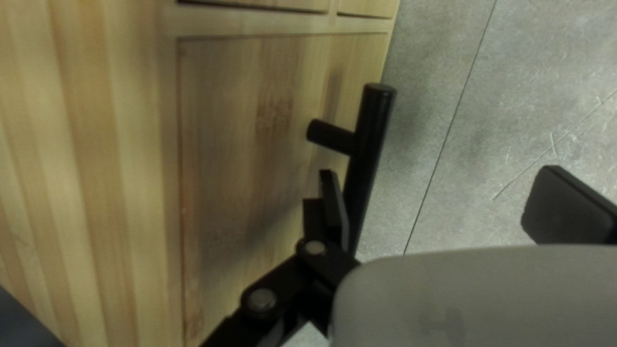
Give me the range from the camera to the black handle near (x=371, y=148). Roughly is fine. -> about 14 cm
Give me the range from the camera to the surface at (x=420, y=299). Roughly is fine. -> about 7 cm
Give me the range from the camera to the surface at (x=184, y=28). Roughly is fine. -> about 8 cm
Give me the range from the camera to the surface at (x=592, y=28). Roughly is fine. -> about 16 cm
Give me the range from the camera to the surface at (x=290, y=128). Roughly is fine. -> about 13 cm
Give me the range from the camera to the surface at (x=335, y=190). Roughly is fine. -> about 13 cm
